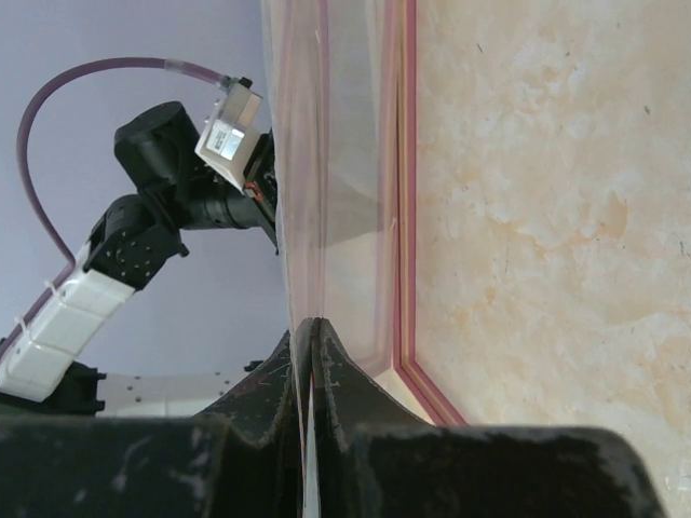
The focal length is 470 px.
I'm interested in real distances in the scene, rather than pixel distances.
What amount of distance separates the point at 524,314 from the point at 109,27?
0.781 m

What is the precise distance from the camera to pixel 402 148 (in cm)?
37.5

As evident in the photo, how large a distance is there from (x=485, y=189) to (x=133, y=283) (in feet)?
1.110

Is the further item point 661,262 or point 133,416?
point 133,416

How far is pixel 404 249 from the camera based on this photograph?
1.349 ft

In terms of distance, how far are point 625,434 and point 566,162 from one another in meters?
0.135

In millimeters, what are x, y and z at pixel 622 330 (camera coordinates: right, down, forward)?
(127, 33, 219)

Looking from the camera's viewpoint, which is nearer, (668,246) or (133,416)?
(668,246)

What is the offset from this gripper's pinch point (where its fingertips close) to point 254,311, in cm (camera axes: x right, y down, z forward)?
(-17.7, 8.6, 80.3)

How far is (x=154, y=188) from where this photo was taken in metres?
0.409

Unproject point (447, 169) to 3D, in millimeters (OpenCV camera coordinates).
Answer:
(71, -62, 332)

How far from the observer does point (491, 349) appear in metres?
0.325

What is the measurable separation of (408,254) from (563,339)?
0.171 m

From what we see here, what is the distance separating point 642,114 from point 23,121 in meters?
0.844

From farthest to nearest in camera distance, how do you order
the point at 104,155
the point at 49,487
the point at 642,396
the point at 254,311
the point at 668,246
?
the point at 254,311 → the point at 104,155 → the point at 642,396 → the point at 668,246 → the point at 49,487

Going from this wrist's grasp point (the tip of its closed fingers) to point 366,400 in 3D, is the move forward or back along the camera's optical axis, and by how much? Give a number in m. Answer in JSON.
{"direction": "back", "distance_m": 0.065}

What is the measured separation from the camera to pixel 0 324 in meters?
0.795

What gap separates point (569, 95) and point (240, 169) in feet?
0.777

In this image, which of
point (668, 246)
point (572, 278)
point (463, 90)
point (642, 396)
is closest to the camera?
point (668, 246)

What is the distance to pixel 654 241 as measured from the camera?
195 mm

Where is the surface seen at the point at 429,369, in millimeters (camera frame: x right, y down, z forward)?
(75, 101, 427)

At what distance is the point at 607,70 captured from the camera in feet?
0.653

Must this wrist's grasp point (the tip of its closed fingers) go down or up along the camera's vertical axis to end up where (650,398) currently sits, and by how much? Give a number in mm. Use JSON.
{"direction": "down", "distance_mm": 41}

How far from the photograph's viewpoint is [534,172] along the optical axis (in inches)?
9.91

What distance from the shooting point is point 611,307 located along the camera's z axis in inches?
8.72

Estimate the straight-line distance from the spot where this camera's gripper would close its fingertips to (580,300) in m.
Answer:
0.158

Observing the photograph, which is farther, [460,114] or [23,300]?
[23,300]
